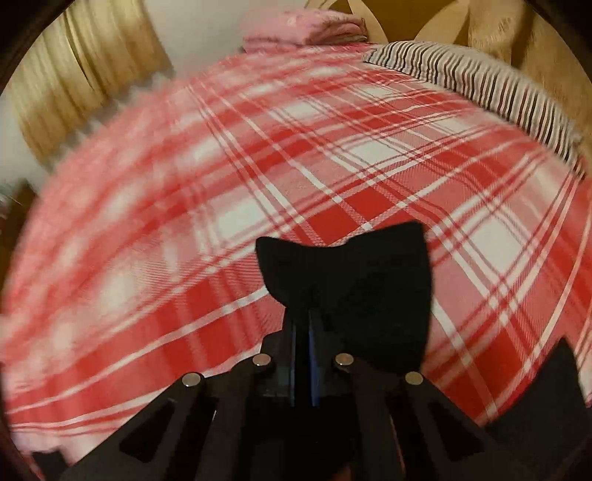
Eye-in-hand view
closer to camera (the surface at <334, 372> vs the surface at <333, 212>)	the surface at <334, 372>
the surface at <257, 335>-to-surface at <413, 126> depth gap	0.112 meters
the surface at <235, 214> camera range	0.239 meters
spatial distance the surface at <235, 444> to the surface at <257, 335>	0.128 meters
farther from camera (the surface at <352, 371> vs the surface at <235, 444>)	the surface at <352, 371>
